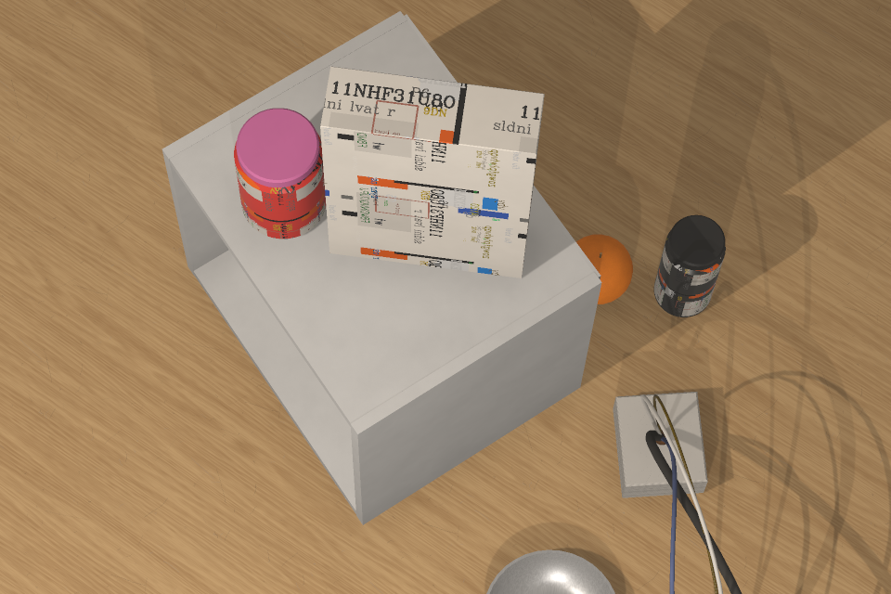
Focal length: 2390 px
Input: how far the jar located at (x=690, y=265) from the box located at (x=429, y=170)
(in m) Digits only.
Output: 0.48
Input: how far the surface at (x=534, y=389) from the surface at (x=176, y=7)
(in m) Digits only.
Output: 0.66
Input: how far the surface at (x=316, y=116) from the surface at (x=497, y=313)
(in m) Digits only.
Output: 0.28
